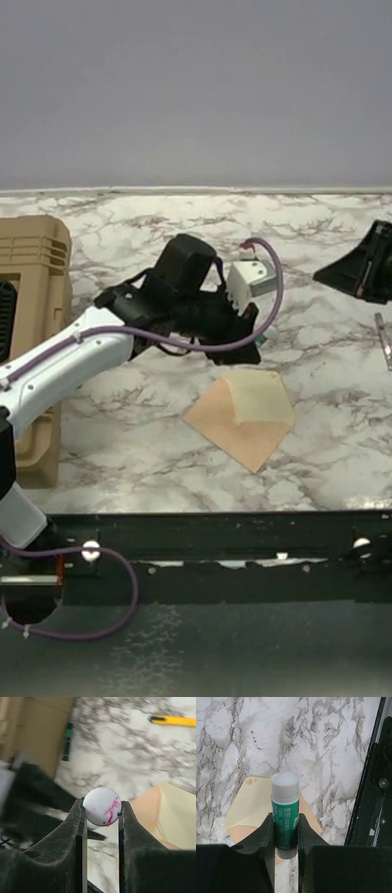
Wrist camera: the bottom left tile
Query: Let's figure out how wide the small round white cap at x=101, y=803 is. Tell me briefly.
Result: Around 1.9 cm across.
